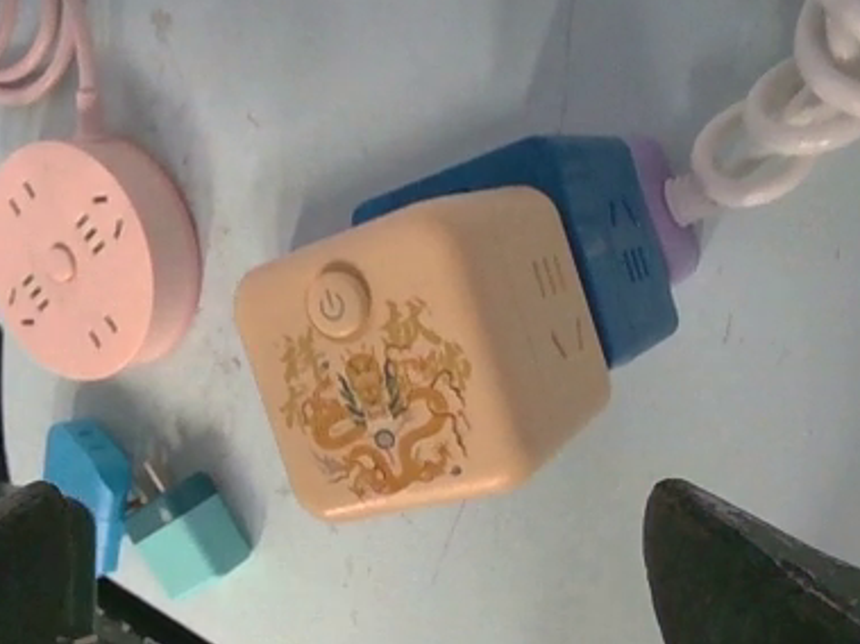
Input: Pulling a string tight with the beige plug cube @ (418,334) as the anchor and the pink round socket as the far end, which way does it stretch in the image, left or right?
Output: left
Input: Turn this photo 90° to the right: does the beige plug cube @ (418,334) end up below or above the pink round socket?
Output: below
